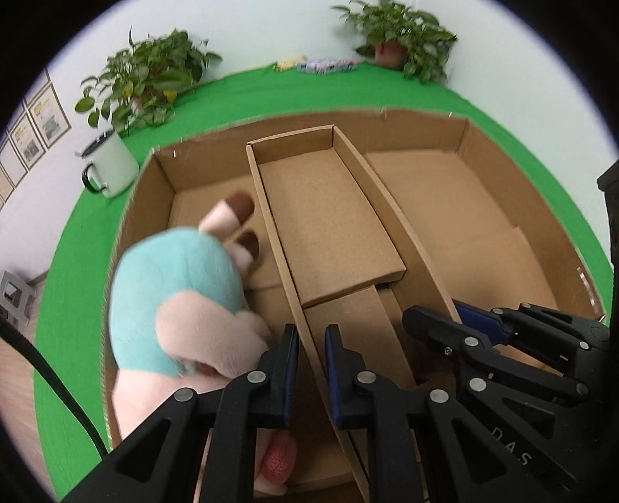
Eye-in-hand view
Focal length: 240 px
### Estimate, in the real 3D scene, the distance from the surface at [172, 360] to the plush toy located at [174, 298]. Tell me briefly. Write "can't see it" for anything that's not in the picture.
Best guess: 1.1 inches.

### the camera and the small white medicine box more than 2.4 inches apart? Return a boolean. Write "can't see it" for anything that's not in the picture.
can't see it

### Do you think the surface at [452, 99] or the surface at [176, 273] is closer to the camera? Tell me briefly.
The surface at [176, 273], by the look of it.

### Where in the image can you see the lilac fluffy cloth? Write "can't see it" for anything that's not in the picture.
can't see it

